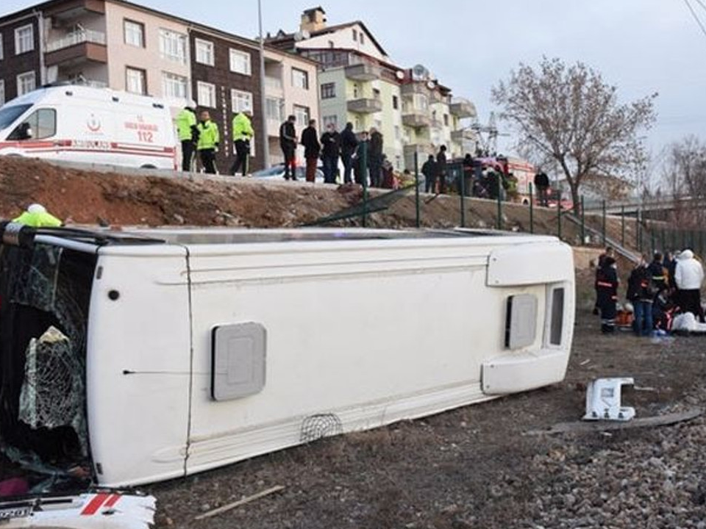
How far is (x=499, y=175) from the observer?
2254cm

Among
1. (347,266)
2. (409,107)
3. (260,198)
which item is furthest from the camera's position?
(409,107)

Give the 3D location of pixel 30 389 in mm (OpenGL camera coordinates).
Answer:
(-2204, -854, -5422)

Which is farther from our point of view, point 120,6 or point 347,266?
point 120,6

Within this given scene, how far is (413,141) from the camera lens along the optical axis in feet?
261

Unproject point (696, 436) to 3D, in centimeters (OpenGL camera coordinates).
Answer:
(310, -155, -680)

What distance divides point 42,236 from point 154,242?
2.91 ft

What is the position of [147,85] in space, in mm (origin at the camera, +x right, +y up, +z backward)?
(-12195, 10651, -46700)

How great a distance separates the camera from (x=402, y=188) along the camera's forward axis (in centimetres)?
1664

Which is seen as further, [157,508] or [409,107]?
[409,107]

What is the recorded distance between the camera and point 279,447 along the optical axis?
6.04 metres

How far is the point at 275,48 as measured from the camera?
189 feet

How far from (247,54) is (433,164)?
36.1 metres

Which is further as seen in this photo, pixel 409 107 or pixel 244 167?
pixel 409 107

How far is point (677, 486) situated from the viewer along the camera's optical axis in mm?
5458

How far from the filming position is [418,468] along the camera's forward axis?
19.9ft

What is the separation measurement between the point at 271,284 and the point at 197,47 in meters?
47.6

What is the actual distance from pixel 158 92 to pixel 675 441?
44.9 m

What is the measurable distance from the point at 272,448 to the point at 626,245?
27.2m

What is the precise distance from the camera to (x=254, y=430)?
5.84m

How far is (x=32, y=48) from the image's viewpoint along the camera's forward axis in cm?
4683

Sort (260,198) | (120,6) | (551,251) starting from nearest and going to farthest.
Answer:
(551,251), (260,198), (120,6)

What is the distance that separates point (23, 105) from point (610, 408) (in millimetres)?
14831
